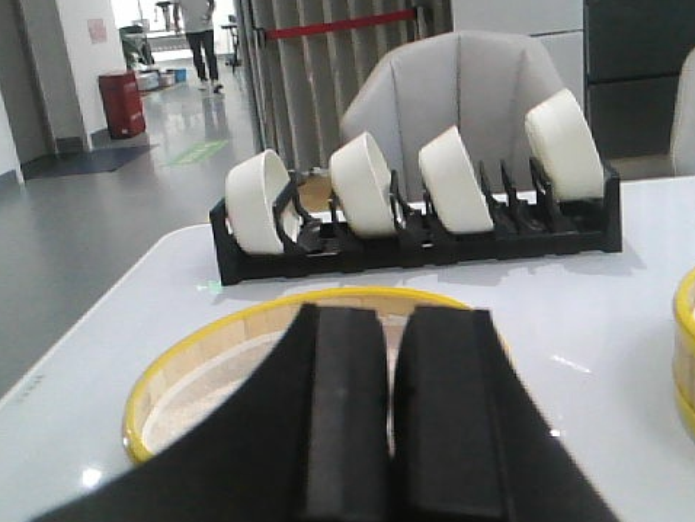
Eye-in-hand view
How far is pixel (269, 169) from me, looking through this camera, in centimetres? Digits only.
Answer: 75.4
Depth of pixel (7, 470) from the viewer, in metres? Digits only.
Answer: 0.493
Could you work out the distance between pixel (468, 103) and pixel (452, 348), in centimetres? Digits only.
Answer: 152.4
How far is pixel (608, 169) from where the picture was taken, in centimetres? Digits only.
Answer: 67.7
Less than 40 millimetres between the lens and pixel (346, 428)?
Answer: No
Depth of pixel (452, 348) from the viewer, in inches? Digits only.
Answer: 4.0
